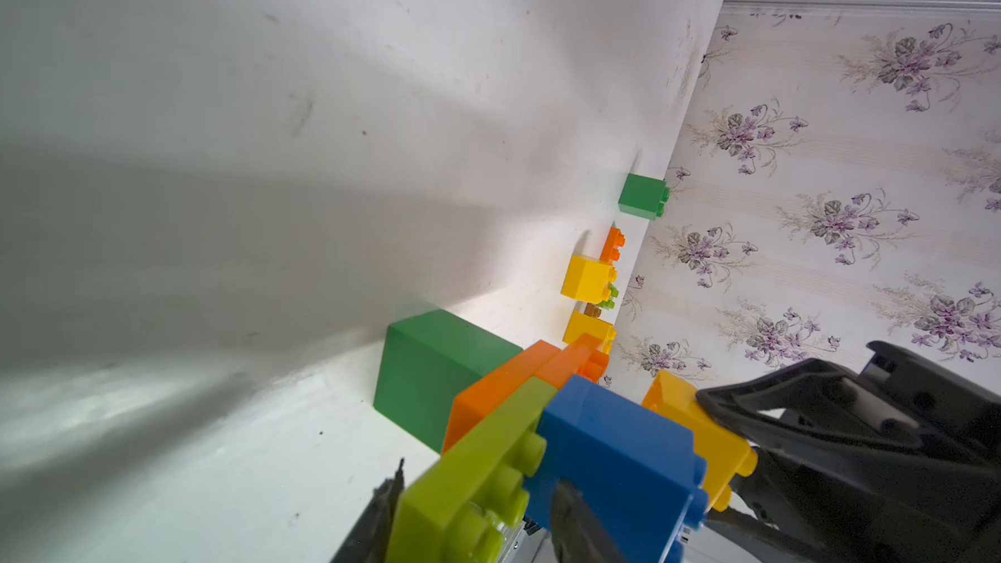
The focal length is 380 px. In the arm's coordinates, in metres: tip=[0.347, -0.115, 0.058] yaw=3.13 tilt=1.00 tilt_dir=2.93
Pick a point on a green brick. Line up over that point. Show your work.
Green brick: pixel (432, 374)
Going straight down, the gripper lands at: (340, 399)
Error right in the picture ≈ 0.023 m
Error up in the picture ≈ 0.001 m
Picture right, in the arm's axes = (cos(yaw), sin(yaw)) = (cos(3.13), sin(3.13)) = (-1.000, 0.012)
Picture up, in the arm's axes = (-sin(yaw), cos(yaw)) = (-0.012, -1.000)
Move = error right × picture right + error up × picture up = 0.023 × (-1.000, 0.012) + 0.001 × (-0.012, -1.000) = (-0.023, -0.001) m
Goal = tip + move = (0.347, -0.115) + (-0.023, -0.001) = (0.324, -0.116) m
Distance to move = √((-0.023)² + (-0.001)²) = 0.023 m
Lined up already (within 0.02 m)? 0.023 ≥ 0.02, so no
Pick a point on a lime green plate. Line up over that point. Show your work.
Lime green plate: pixel (473, 495)
Going straight down, the gripper lands at: (340, 399)
Error right in the picture ≈ -0.010 m (measured parallel to the ground, though from here the point appears right of the landing spot)
Error up in the picture ≈ 0.027 m (measured parallel to the ground, though from here the point appears below the landing spot)
Picture right, in the arm's axes = (cos(yaw), sin(yaw)) = (cos(3.13), sin(3.13)) = (-1.000, 0.012)
Picture up, in the arm's axes = (-sin(yaw), cos(yaw)) = (-0.012, -1.000)
Move = error right × picture right + error up × picture up = -0.010 × (-1.000, 0.012) + 0.027 × (-0.012, -1.000) = (0.010, -0.027) m
Goal = tip + move = (0.347, -0.115) + (0.010, -0.027) = (0.357, -0.142) m
Distance to move = √(0.010² + (-0.027)²) = 0.029 m
Lined up already (within 0.02 m)? 0.029 ≥ 0.02, so no
